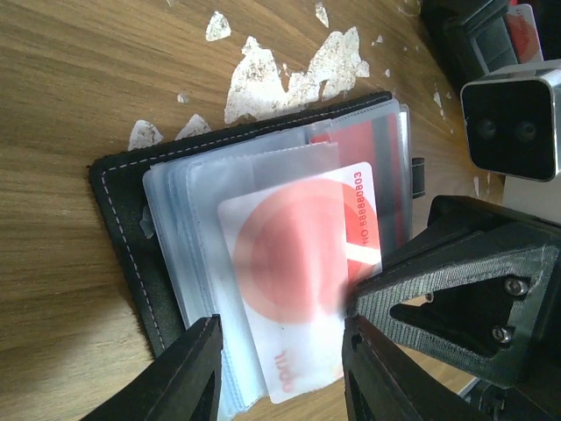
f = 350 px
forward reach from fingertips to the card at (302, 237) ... 1 in
